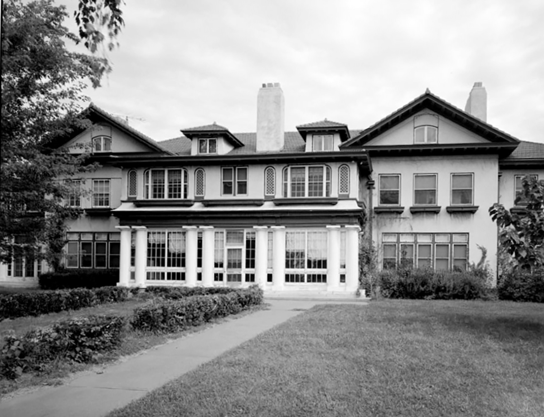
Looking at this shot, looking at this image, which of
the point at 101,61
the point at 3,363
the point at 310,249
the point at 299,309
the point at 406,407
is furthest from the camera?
the point at 310,249

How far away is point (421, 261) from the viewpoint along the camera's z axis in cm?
2545

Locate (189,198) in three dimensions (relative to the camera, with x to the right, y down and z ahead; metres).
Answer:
(-3.80, -0.48, 24.70)

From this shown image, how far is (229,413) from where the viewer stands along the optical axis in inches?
241

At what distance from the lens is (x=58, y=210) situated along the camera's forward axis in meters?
16.7

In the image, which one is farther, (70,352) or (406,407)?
(70,352)

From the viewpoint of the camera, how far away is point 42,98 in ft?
18.4

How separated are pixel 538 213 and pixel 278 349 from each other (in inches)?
270

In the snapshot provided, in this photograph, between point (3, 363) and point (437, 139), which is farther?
point (437, 139)

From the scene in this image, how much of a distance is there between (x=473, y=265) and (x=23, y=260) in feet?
66.5

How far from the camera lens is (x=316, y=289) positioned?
22828 mm

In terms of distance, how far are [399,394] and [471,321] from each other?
7746 mm

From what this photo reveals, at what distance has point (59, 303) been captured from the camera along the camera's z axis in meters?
16.9

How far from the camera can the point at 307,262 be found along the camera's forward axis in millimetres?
23250

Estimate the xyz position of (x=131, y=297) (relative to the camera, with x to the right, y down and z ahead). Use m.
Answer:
(-5.52, 3.51, 21.16)

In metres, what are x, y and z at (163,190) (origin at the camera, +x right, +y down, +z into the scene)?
(-5.03, -0.84, 25.06)

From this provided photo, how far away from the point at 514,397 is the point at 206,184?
19233mm

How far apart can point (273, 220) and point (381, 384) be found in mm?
16377

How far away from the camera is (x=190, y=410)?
20.3 feet

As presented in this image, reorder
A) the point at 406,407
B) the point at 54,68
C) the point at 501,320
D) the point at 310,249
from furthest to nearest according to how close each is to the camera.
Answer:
the point at 310,249 > the point at 501,320 > the point at 406,407 > the point at 54,68

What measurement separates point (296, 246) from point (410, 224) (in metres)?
6.02

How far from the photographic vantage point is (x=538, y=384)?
24.6 feet

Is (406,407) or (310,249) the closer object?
(406,407)
